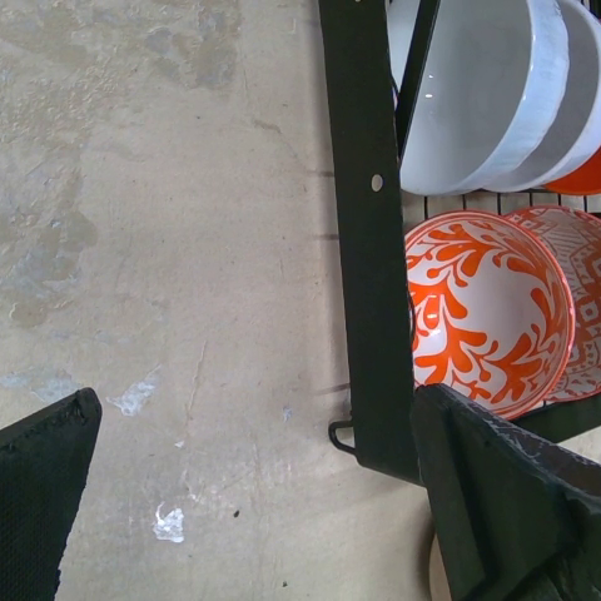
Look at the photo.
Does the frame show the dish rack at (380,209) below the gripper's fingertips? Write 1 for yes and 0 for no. 0
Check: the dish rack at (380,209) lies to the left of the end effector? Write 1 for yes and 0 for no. 0
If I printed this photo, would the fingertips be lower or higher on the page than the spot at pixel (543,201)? lower
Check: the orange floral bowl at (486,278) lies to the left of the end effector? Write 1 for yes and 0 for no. 0
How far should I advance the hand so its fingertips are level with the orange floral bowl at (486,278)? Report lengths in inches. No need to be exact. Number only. 6
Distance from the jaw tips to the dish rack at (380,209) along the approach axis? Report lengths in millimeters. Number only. 133
